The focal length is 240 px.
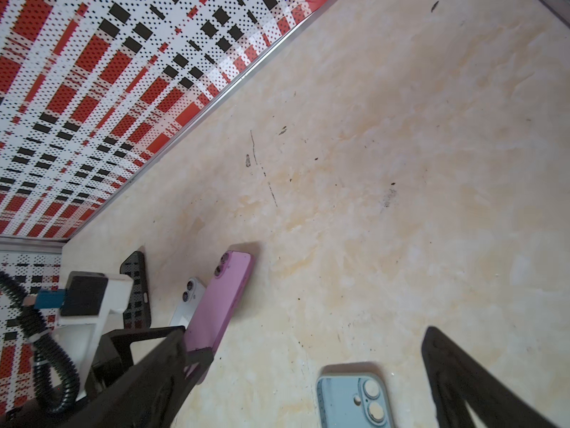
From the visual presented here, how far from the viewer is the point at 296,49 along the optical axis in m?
0.385

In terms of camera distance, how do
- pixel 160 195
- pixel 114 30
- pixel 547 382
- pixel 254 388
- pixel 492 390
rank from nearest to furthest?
pixel 492 390 < pixel 547 382 < pixel 254 388 < pixel 114 30 < pixel 160 195

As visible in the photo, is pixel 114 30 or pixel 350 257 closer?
pixel 350 257

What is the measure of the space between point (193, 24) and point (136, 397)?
1.621 ft

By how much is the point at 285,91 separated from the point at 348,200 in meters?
0.207

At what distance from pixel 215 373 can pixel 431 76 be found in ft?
1.491

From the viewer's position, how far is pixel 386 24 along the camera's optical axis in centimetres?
30.2

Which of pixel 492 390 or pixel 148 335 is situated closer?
pixel 492 390

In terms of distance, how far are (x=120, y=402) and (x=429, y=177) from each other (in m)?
0.273

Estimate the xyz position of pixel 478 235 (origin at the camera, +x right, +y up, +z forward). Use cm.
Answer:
(17.8, -1.8, 20.8)

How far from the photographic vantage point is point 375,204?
267 millimetres

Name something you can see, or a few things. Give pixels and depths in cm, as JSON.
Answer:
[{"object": "table", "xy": [436, 185], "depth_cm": 23.5}]

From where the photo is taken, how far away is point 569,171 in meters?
0.181

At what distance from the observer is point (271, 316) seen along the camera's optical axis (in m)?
0.317

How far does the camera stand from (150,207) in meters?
0.540

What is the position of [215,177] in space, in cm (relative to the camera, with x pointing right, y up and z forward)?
(-12.1, 6.2, 43.7)

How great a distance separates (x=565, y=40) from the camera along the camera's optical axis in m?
0.196

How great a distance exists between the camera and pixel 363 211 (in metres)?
0.274
